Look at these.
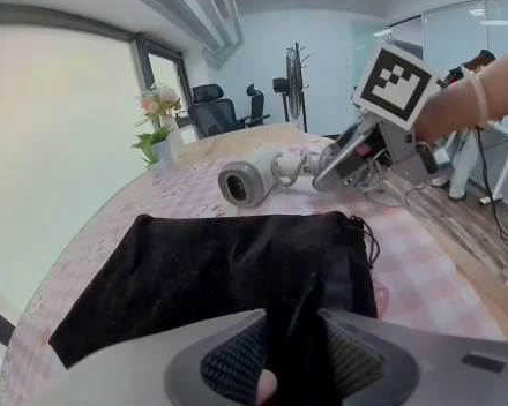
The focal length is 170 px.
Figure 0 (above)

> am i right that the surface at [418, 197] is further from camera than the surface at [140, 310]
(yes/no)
Yes.
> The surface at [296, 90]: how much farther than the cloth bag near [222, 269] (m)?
1.635 m.
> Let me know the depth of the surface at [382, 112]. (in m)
0.128 m.
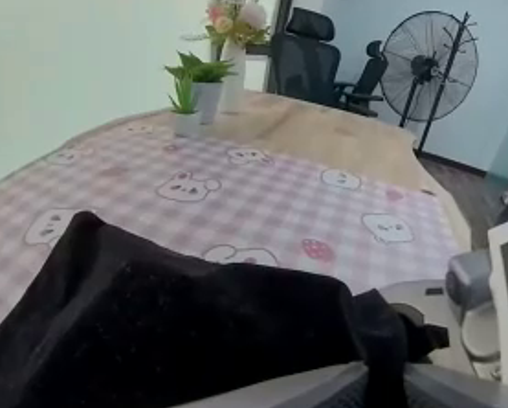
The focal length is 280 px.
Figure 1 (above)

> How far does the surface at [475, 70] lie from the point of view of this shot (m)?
2.354 m.
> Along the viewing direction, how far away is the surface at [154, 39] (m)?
1.255 m.
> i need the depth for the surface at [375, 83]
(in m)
2.637 m.
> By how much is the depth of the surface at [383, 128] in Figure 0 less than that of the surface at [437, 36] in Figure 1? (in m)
2.189 m.
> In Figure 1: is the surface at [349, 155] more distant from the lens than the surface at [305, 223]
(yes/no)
Yes.
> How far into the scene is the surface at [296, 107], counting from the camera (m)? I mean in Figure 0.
1.909 m.
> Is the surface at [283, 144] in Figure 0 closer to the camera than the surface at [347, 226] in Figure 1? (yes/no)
No.
